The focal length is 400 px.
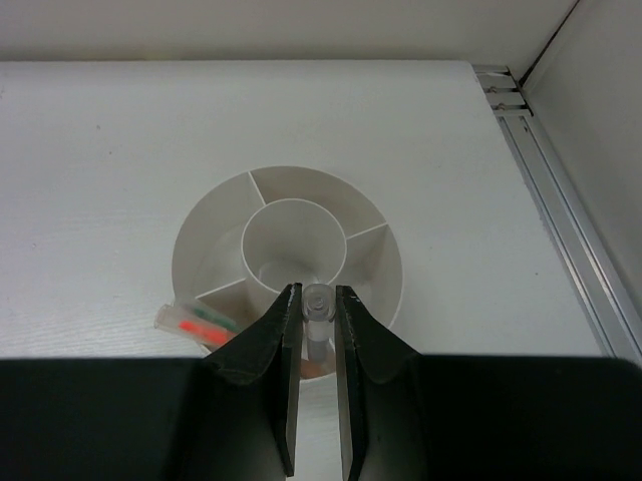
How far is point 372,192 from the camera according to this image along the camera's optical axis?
1.305ft

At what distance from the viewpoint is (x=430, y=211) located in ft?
1.303

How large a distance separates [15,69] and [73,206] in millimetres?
184

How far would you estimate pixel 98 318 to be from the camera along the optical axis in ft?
1.010

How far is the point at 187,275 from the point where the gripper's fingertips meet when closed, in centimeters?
12.5

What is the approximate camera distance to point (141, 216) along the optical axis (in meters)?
0.351

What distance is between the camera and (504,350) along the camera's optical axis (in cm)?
34.4

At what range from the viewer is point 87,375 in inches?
1.31

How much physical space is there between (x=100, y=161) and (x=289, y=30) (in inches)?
9.82

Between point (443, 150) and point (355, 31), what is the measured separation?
17.6 centimetres

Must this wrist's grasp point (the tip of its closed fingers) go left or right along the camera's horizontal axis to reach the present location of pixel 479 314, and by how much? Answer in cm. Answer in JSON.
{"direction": "right", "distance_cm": 14.7}

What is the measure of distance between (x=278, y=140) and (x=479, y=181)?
22.0 cm

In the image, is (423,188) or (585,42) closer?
(423,188)

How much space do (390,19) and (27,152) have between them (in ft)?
1.332

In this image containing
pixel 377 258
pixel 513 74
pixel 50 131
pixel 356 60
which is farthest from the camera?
pixel 513 74

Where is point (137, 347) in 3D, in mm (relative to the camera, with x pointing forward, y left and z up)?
(303, 138, -84)

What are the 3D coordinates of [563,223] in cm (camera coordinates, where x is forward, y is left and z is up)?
(43.5, -27.3, 1.7)

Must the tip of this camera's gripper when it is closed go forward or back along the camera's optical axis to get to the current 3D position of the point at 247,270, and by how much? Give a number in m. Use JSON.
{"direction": "forward", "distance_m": 0.069}

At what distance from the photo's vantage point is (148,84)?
41.8 centimetres

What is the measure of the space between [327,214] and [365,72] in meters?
0.302

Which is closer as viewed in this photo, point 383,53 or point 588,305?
point 588,305

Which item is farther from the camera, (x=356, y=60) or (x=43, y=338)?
(x=356, y=60)

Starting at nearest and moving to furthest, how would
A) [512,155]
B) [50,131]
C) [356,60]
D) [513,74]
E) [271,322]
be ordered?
1. [271,322]
2. [50,131]
3. [512,155]
4. [356,60]
5. [513,74]

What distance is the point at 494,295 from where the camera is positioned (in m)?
0.366

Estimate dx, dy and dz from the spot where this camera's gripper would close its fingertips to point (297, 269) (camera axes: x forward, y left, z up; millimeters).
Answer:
(163, 16, -3)

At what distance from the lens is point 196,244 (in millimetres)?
257

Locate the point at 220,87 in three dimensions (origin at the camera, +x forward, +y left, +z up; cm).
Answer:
(43.1, 10.7, 16.6)
